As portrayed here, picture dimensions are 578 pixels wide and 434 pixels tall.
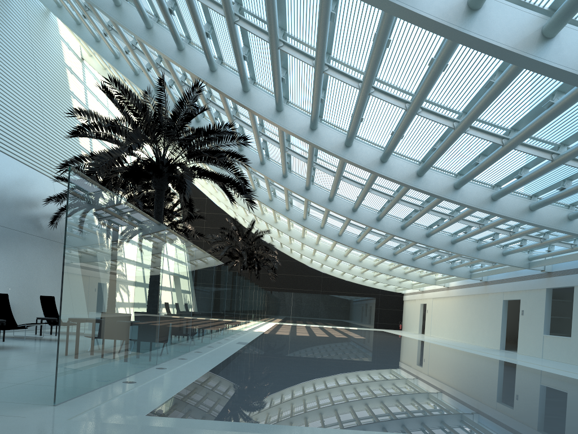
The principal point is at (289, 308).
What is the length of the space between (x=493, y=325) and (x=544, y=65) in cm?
1866

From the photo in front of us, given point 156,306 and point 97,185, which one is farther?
point 156,306

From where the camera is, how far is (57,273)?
18.4m

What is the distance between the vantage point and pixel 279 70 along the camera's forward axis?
10.1 meters

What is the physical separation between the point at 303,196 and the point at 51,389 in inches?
530

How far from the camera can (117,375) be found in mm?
7269

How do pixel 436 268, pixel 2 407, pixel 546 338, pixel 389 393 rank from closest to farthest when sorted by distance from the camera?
pixel 2 407 → pixel 389 393 → pixel 546 338 → pixel 436 268

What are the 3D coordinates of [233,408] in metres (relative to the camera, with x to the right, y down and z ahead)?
(-0.69, 1.24, 6.12)

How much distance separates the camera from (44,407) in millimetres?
5330

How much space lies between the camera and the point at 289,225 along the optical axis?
93.6 feet

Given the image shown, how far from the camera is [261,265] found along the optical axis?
39.7 metres

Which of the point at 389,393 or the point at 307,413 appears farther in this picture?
the point at 389,393

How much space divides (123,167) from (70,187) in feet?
24.8

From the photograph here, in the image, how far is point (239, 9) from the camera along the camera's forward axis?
931cm

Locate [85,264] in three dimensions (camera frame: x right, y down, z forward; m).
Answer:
(-2.46, -0.53, 5.95)

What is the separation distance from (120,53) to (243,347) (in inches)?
482

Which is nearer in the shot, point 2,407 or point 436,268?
point 2,407

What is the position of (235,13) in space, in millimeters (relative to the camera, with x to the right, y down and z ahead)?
(-994, -5496, 9166)

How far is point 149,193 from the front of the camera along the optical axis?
61.6 ft

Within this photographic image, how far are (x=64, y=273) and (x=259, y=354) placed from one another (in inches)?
322

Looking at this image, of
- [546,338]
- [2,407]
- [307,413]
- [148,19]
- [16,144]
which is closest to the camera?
[2,407]

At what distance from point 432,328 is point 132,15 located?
2675 cm

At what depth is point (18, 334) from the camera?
1405 centimetres
